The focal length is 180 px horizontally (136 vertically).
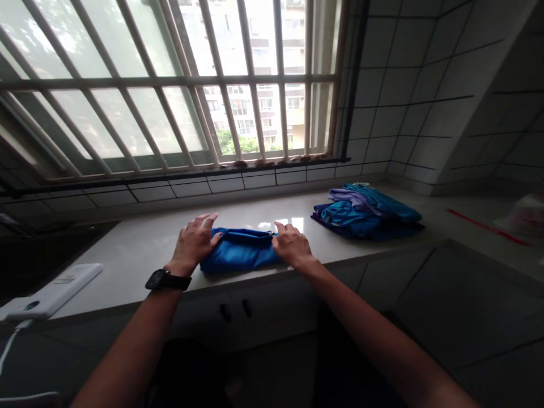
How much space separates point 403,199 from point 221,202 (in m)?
0.848

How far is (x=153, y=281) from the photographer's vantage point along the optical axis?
292mm

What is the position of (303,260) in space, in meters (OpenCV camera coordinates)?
(0.060, 0.142, 0.332)

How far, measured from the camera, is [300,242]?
14.69 inches

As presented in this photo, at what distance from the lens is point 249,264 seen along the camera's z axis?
0.424 m

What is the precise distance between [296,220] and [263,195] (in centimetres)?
30.9

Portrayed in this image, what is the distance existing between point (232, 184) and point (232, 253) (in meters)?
0.477

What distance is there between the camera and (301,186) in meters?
0.904

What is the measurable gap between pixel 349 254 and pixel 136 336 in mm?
464

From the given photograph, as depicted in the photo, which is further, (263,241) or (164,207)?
(164,207)

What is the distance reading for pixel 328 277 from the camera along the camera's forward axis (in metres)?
0.302

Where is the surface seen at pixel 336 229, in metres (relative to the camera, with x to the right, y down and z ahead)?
(0.191, 0.100, 0.516)

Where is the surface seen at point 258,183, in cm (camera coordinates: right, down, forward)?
(-6.3, -12.6, 83.8)

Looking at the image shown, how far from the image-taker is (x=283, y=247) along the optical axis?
37.1 centimetres

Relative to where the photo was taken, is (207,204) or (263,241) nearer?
(263,241)

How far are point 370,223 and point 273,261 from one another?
285 millimetres

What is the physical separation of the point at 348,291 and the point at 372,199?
1.165 feet

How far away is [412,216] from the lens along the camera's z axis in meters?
0.486

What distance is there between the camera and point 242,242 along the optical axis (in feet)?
1.524

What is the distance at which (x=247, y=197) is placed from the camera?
894 millimetres
